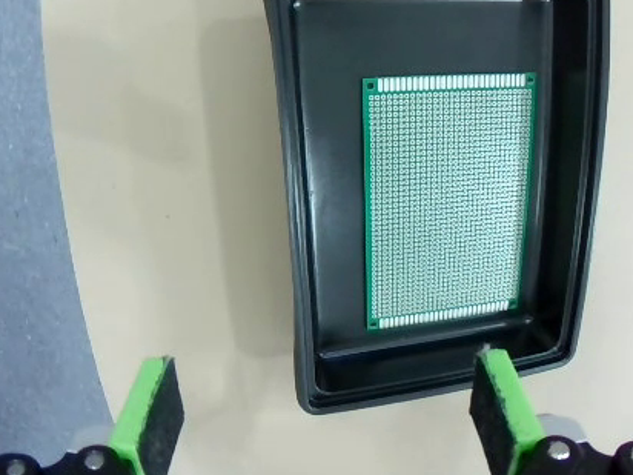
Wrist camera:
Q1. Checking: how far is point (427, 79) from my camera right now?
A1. 8.6 in.

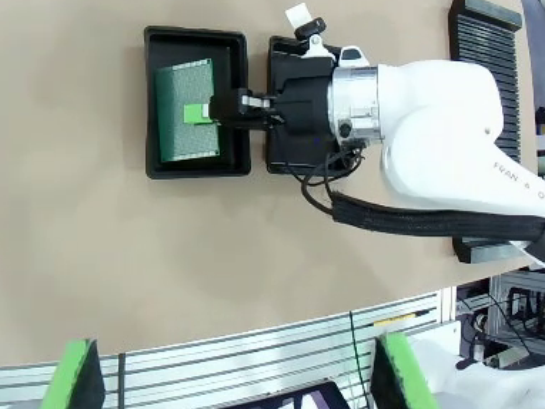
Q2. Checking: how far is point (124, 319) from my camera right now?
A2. 24.7 in.

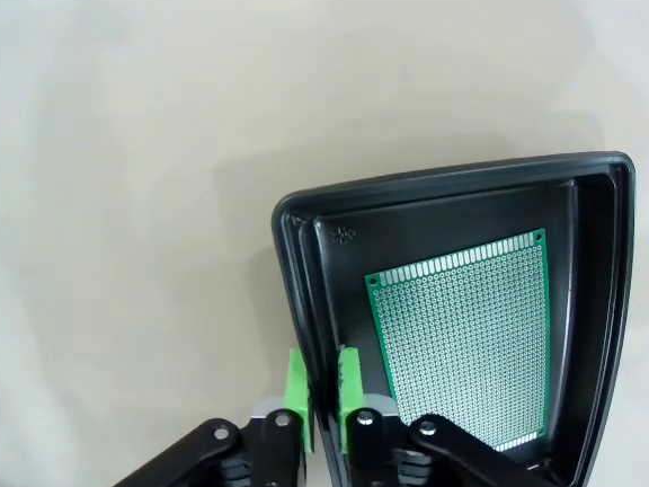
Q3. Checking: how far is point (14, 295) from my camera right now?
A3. 6.1 in.

